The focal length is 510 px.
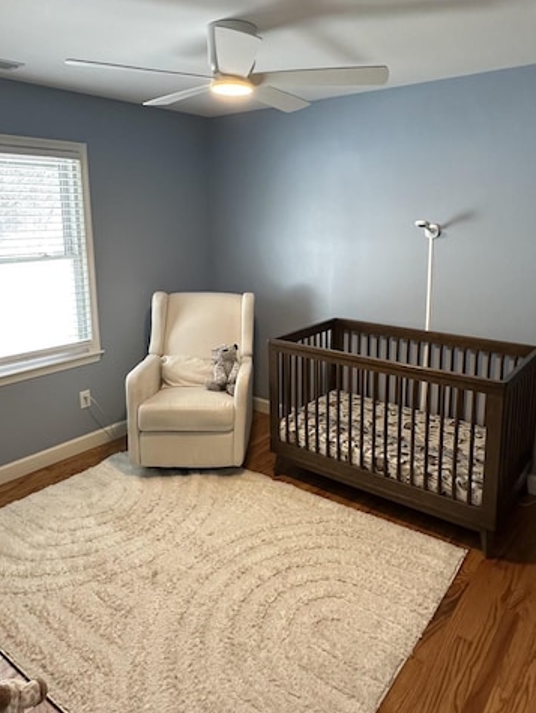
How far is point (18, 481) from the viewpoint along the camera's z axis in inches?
125

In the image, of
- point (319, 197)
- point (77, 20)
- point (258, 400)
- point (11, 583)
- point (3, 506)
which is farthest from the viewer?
point (258, 400)

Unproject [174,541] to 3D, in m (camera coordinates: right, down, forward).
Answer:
(-0.43, 0.84, 2.54)

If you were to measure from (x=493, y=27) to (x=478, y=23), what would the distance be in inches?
3.8

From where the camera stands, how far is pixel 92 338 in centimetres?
349

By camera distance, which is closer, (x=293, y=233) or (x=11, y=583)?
(x=11, y=583)

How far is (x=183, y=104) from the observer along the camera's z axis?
3.30 meters

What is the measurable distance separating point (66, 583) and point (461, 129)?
2976mm

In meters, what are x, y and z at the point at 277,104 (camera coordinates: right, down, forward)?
(0.05, -1.24, 2.34)

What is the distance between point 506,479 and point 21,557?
88.7 inches

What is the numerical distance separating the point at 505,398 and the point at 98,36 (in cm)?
239

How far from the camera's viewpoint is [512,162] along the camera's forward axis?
259 cm

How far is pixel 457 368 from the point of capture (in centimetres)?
306

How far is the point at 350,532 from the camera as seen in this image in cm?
258

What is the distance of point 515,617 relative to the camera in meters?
2.07

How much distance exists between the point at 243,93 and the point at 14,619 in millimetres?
2292

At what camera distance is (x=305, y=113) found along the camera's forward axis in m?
3.30

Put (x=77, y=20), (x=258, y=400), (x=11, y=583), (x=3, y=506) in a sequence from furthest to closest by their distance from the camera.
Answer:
(x=258, y=400) > (x=3, y=506) > (x=11, y=583) > (x=77, y=20)

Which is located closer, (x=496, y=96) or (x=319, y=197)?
(x=496, y=96)

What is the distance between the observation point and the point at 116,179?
3.35 meters

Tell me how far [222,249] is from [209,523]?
220 cm

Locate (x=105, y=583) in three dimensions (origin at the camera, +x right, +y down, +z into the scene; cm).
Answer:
(-67, 92, 228)

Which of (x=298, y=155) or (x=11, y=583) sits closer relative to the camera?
(x=11, y=583)
